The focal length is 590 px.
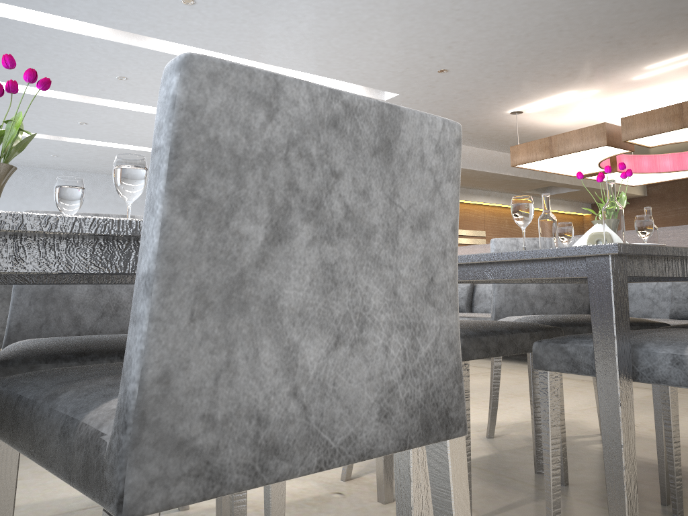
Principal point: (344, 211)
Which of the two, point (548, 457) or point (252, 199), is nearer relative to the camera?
point (252, 199)

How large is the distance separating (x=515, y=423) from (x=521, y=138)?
18.9ft

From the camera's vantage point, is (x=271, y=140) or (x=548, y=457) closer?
(x=271, y=140)

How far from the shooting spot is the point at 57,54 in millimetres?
4839

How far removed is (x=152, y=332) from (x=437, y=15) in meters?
4.13

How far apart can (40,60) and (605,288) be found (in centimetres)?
511

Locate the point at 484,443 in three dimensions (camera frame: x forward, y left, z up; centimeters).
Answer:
(217, -51, -85)

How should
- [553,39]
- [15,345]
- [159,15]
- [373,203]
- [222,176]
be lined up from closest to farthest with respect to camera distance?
[222,176] → [373,203] → [15,345] → [159,15] → [553,39]

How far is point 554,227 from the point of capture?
67.3 inches

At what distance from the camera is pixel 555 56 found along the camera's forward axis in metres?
5.00

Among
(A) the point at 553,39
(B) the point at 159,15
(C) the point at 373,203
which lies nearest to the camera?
(C) the point at 373,203

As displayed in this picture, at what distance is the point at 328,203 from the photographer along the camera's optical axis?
0.60 metres

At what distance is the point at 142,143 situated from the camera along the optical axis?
7.74 metres

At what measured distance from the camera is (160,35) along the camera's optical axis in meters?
4.51

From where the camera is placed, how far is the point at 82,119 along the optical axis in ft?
21.9

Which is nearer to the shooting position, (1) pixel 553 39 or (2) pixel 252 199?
(2) pixel 252 199

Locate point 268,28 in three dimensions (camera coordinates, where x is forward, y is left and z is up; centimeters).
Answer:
(441, 56, 136)

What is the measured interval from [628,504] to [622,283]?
38 cm

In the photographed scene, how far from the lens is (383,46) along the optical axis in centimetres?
476

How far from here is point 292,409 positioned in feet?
1.84

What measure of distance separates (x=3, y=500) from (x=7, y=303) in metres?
1.40

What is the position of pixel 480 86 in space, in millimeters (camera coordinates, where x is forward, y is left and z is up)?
(5714, -1309, 1202)

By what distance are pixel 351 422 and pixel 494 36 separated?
14.6 ft
